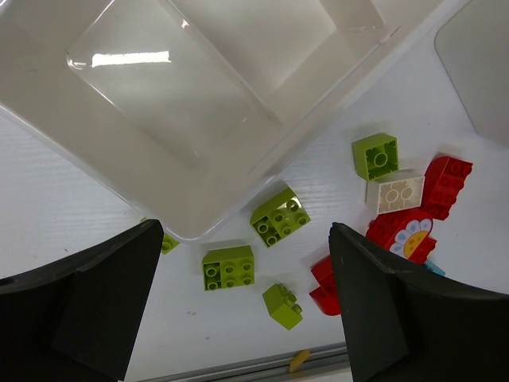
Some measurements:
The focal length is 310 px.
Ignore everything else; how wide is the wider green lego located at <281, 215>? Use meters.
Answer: 0.04 m
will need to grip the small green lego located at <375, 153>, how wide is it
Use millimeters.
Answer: 37 mm
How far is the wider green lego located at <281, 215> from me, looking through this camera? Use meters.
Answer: 0.27 m
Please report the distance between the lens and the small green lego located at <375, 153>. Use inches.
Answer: 11 in
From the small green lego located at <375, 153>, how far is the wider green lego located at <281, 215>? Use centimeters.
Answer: 10 cm
